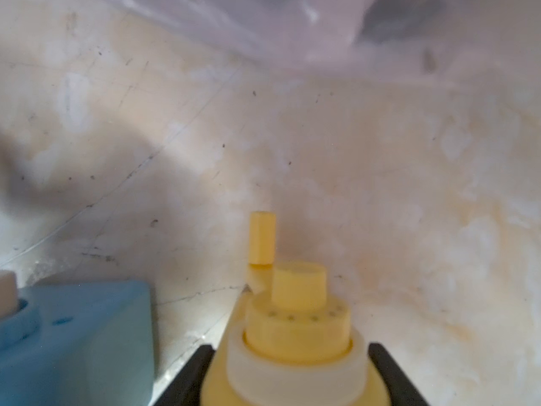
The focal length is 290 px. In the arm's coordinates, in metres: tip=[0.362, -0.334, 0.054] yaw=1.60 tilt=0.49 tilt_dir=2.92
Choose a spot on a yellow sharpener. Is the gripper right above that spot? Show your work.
Yellow sharpener: at (294, 386)
Going straight down, the gripper lands at: (287, 359)
Offset right in the picture ~ -0.003 m
Offset up in the picture ~ 0.010 m, after correcting for the viewing angle (in raw pixels, the point is below the landing spot)
Picture right, in the arm's axes = (cos(yaw), sin(yaw)) = (cos(1.60), sin(1.60)) = (-0.029, 1.000)
Picture up, in the arm's axes = (-sin(yaw), cos(yaw)) = (-1.000, -0.029)
Move = offset right * picture right + offset up * picture up = -0.003 * (-0.029, 1.000) + 0.010 * (-1.000, -0.029) = (-0.010, -0.003) m
New position = tip + move = (0.362, -0.334) + (-0.010, -0.003) = (0.352, -0.337) m
Length of the move = sqrt((-0.010)**2 + (-0.003)**2) = 0.010 m
Lined up (within 0.02 m)? 0.010 < 0.02, so yes
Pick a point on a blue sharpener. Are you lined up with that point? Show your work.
Blue sharpener: at (8, 365)
Going straight down, the gripper lands at: (287, 359)
Offset right in the picture ~ -0.067 m
Offset up in the picture ~ 0.016 m, after correcting for the viewing angle (in raw pixels, the point is below the landing spot)
Picture right, in the arm's axes = (cos(yaw), sin(yaw)) = (cos(1.60), sin(1.60)) = (-0.029, 1.000)
Picture up, in the arm's axes = (-sin(yaw), cos(yaw)) = (-1.000, -0.029)
Move = offset right * picture right + offset up * picture up = -0.067 * (-0.029, 1.000) + 0.016 * (-1.000, -0.029) = (-0.014, -0.067) m
New position = tip + move = (0.362, -0.334) + (-0.014, -0.067) = (0.348, -0.401) m
Length of the move = sqrt((-0.014)**2 + (-0.067)**2) = 0.068 m
Lined up (within 0.02 m)? 0.068 >= 0.02, so no
